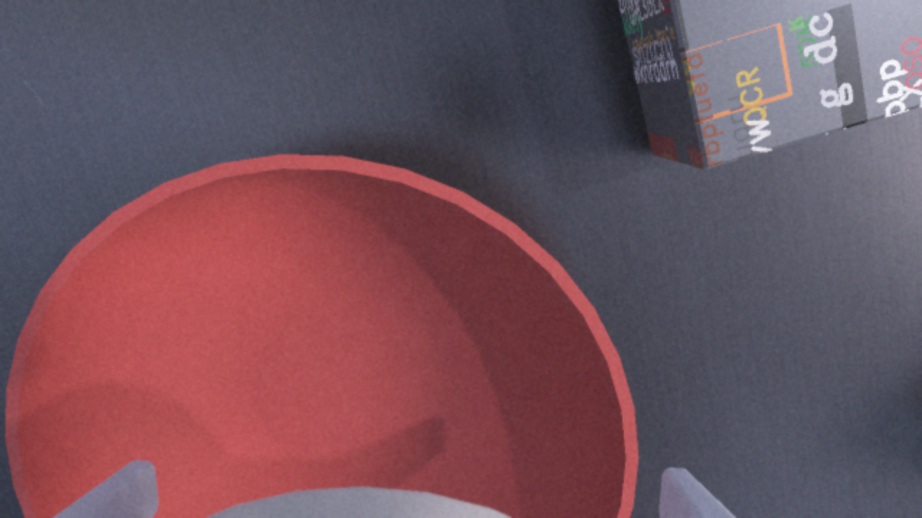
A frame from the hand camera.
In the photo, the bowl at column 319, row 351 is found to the left of the gripper.
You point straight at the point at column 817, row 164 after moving 11.2 centimetres to the right and 5.7 centimetres up.
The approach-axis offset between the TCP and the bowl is 7.0 centimetres.
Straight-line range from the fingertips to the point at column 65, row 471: 10.5 centimetres.
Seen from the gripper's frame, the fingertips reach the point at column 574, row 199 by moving 4.3 centimetres to the right, 4.7 centimetres up and 7.2 centimetres forward.
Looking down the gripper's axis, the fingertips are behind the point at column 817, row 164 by 7.1 centimetres.
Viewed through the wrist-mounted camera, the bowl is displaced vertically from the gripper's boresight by 0.1 centimetres up.
